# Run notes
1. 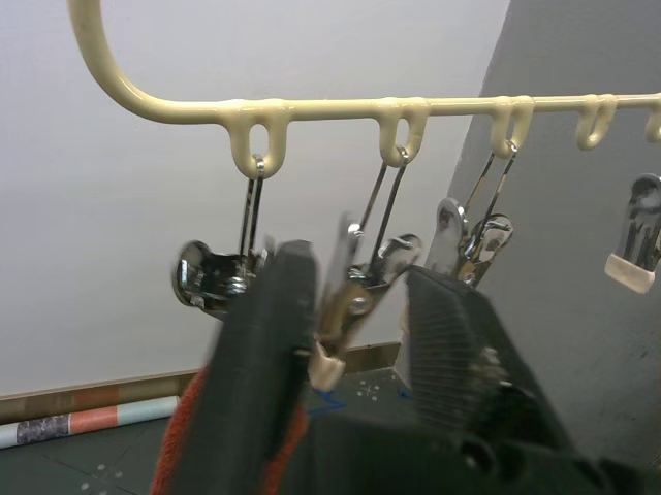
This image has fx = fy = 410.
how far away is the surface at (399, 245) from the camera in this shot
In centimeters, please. roughly 13.2 centimeters
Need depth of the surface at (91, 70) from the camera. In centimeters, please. roughly 8.4 centimeters
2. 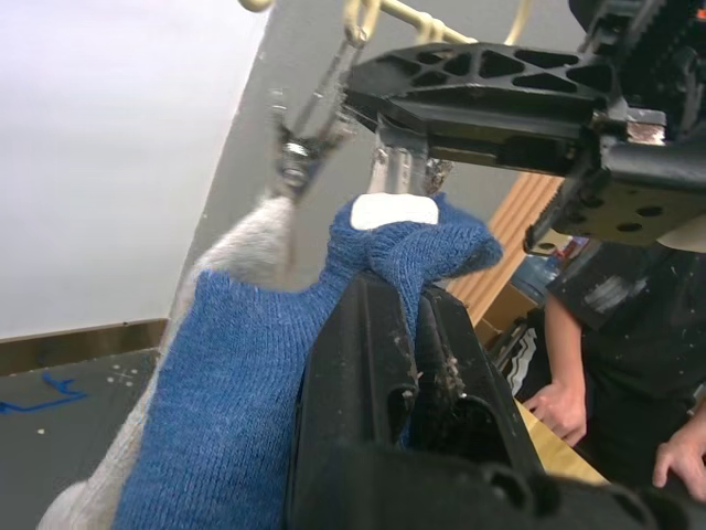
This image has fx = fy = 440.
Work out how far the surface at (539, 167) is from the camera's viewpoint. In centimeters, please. roughly 11.5 centimeters
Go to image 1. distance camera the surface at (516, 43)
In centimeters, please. roughly 82.3 centimeters
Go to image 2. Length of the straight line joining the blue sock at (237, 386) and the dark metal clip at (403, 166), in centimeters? roughly 6.7 centimeters
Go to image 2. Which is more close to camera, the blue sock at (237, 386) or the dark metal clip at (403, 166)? the blue sock
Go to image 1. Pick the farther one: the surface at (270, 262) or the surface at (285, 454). the surface at (270, 262)
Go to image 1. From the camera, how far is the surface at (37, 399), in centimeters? roughly 82.1 centimeters
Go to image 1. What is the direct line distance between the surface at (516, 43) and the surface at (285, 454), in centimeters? roughly 96.4 centimeters
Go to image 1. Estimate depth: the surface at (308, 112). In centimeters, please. roughly 10.4 centimeters
